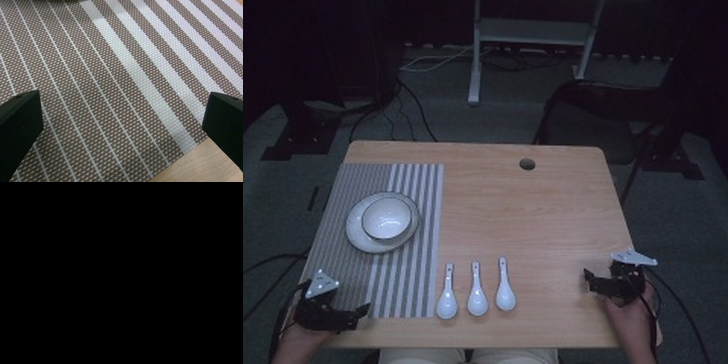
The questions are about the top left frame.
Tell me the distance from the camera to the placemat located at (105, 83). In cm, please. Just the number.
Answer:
11.6
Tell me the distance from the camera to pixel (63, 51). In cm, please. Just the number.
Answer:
12.1
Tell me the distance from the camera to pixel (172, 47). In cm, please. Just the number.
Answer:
14.0
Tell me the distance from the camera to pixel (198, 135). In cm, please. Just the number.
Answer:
11.2
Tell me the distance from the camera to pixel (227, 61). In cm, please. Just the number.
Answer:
14.3
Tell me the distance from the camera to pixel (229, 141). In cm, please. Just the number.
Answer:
7.7
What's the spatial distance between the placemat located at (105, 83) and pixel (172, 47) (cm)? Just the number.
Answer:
6.6
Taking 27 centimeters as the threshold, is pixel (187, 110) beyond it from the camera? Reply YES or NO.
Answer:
NO
